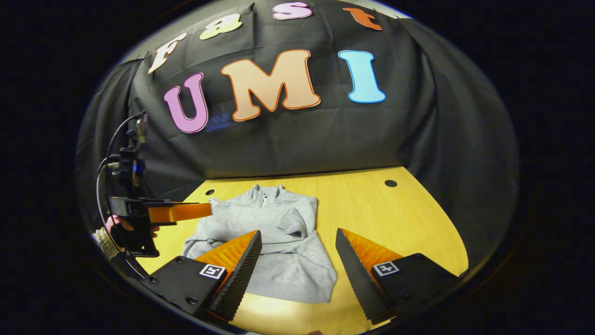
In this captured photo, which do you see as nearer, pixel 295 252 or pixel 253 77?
pixel 295 252

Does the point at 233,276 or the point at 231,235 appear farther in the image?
the point at 231,235

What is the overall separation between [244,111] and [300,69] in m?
0.302

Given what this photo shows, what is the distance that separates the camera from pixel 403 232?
0.309 m

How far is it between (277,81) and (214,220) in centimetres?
60.4

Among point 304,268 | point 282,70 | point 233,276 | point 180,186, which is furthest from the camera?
point 180,186

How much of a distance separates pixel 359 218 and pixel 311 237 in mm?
166

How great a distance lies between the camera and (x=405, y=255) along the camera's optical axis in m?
0.242

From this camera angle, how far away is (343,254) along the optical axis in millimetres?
117

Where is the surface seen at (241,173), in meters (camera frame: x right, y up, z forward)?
(-0.281, -0.010, 0.712)

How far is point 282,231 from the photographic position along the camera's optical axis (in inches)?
14.70

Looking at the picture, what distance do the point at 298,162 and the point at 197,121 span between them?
53.2 cm

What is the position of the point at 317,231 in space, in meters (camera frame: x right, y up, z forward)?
(0.056, -0.191, 0.386)

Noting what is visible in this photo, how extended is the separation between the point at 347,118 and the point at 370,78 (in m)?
0.244

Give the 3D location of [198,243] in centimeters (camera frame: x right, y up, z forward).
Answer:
(-31.3, -25.6, 33.7)

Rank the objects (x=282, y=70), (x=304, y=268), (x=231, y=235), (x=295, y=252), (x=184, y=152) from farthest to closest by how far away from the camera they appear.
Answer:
(x=184, y=152) > (x=282, y=70) > (x=231, y=235) > (x=295, y=252) > (x=304, y=268)

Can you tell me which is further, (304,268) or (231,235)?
(231,235)

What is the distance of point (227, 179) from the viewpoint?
0.763 metres

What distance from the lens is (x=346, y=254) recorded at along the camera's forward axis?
110mm

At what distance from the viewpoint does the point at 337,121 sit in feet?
1.838

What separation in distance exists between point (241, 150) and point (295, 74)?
0.441 meters

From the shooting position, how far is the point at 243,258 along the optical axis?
8.9 centimetres

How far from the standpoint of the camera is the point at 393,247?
27.7 cm
